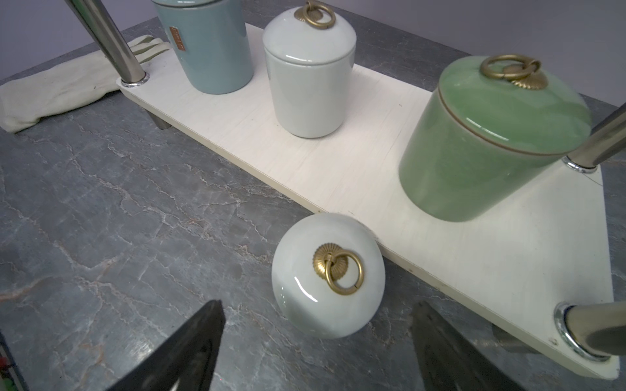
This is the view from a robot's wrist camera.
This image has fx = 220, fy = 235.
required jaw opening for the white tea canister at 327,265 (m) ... 0.072
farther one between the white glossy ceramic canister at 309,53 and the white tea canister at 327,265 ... white glossy ceramic canister
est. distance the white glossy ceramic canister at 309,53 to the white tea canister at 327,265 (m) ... 0.137
